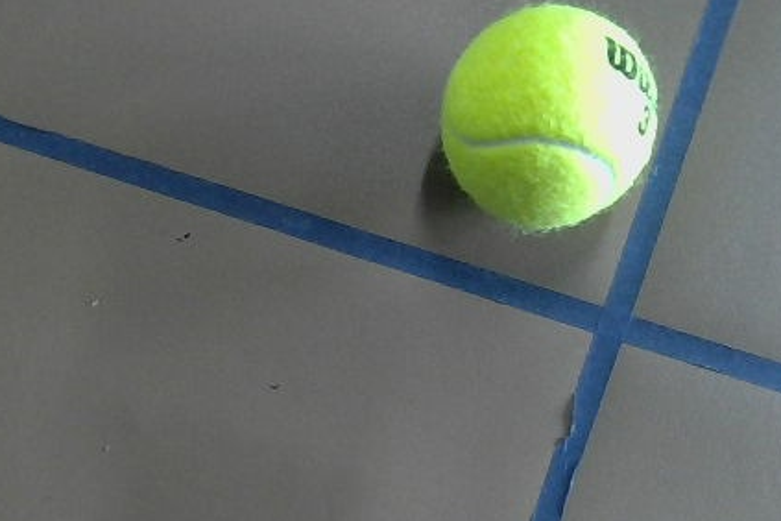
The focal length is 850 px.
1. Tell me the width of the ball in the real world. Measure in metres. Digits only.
0.066
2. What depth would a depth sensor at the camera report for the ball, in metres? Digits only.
0.248
